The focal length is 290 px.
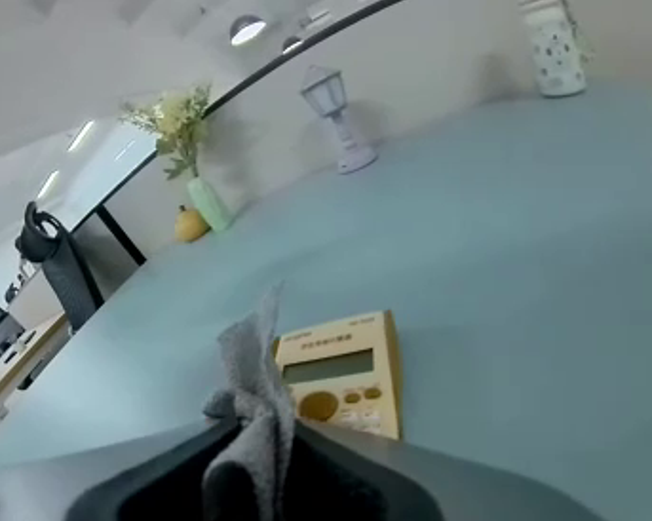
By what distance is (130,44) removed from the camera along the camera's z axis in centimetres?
273.3

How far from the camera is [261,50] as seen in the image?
5.044 metres

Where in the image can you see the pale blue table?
[571, 274]

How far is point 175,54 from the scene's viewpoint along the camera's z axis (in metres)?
3.449

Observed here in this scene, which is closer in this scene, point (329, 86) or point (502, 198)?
point (502, 198)

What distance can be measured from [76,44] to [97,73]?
17.46 inches

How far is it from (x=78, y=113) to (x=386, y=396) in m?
3.686

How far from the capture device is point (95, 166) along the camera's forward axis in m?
4.268

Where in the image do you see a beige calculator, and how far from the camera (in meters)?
[343, 373], 0.139 meters

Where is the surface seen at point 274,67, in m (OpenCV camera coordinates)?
(-0.090, -0.395, 0.522)

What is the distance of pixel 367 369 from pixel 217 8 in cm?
562.8

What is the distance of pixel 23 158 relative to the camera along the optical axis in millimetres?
2751

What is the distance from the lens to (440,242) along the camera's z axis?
232 millimetres

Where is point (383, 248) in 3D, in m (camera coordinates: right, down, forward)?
(0.051, -0.011, 0.260)

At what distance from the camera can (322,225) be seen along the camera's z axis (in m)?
0.368

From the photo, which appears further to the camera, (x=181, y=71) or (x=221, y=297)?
(x=181, y=71)

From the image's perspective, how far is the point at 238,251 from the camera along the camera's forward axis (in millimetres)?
430

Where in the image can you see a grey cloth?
(261, 350)

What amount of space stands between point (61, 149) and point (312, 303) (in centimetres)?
566.4

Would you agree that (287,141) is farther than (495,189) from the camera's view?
Yes
